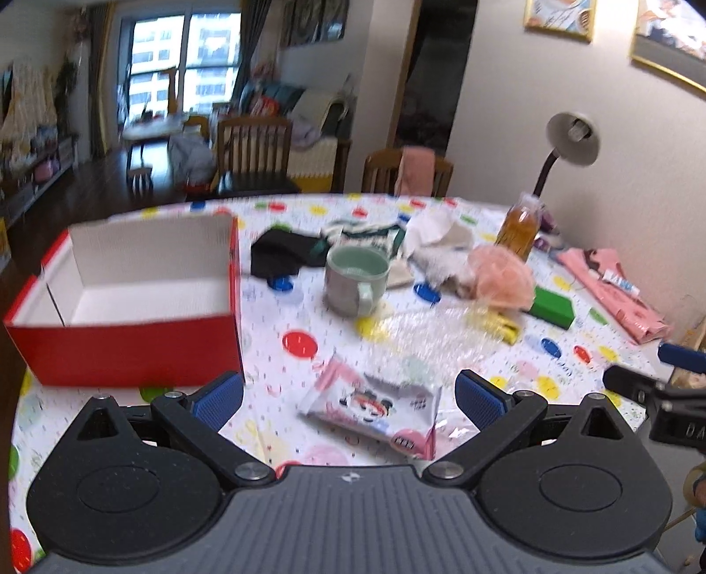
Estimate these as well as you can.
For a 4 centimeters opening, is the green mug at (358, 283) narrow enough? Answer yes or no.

no

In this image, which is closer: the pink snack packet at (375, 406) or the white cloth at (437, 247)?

That's the pink snack packet.

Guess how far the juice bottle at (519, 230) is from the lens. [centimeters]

Roughly 49.6 centimeters from the viewpoint.

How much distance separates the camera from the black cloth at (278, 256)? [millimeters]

About 533 millimeters from the camera.

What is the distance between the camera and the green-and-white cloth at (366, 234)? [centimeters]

Roughly 56.6 centimeters from the viewpoint.

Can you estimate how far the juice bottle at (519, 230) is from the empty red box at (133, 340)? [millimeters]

Approximately 562 millimeters.

